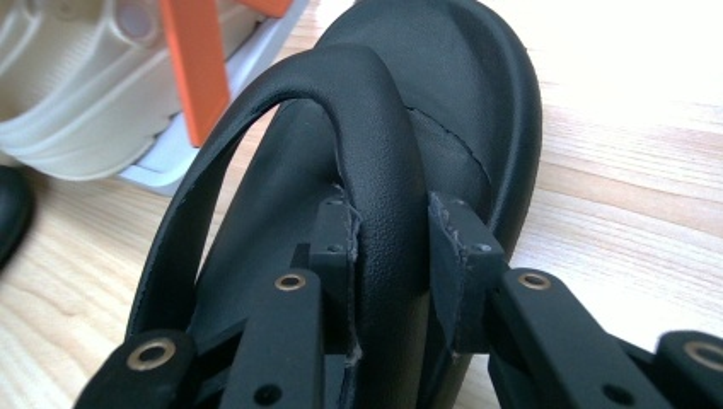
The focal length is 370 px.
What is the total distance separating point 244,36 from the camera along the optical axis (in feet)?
0.823

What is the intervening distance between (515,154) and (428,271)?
0.163 feet

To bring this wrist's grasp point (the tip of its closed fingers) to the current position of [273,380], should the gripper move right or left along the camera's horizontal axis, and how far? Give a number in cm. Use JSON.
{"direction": "left", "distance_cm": 2.0}

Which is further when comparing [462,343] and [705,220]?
[705,220]

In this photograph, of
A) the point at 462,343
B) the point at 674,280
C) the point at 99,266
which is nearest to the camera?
the point at 462,343

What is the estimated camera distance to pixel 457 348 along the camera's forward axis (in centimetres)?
7.8

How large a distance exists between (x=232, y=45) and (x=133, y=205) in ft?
0.400

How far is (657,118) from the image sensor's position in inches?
6.60

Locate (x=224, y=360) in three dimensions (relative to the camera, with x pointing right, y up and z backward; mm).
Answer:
(-24, -28, -66)

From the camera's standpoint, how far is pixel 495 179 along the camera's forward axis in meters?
0.117

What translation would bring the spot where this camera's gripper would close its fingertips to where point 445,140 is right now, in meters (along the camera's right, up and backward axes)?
(0.022, 0.030, -0.023)

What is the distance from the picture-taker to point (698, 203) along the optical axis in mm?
149

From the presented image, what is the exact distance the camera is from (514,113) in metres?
0.121

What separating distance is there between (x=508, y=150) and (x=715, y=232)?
99 mm

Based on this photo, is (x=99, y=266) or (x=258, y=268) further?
(x=99, y=266)

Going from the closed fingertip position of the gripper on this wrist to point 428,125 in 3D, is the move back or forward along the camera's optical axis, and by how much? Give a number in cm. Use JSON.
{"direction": "forward", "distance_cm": 3.0}

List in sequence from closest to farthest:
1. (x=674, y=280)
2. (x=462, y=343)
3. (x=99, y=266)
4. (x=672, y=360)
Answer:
1. (x=672, y=360)
2. (x=462, y=343)
3. (x=674, y=280)
4. (x=99, y=266)

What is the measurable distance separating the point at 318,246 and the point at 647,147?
16.5cm

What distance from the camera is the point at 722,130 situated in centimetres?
15.9

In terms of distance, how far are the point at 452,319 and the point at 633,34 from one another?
199mm

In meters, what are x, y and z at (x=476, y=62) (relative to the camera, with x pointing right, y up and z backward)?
(0.045, 0.055, -0.144)

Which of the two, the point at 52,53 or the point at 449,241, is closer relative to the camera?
the point at 449,241

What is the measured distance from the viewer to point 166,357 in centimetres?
5.7

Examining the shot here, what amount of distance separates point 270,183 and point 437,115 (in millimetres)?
78

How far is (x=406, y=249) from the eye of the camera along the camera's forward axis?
9.0cm

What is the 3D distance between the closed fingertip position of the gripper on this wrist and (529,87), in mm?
68

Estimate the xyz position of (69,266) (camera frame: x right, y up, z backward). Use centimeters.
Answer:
(-17.7, -3.8, -22.3)
